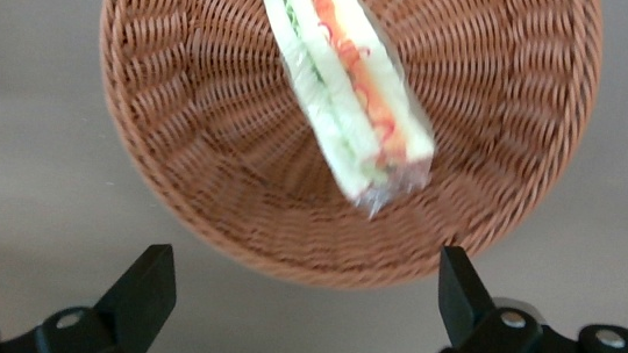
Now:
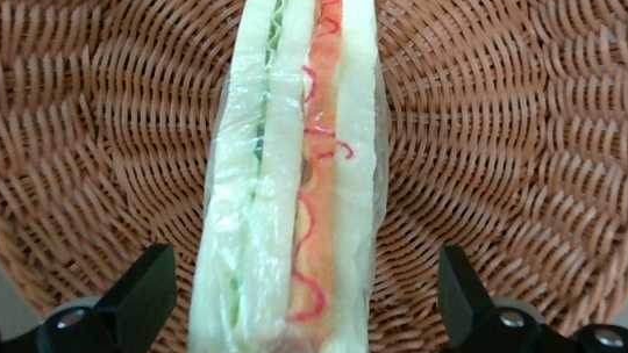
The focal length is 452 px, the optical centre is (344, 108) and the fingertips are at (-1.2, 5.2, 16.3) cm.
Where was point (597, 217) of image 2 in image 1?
[553, 84]
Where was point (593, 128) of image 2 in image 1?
[537, 15]
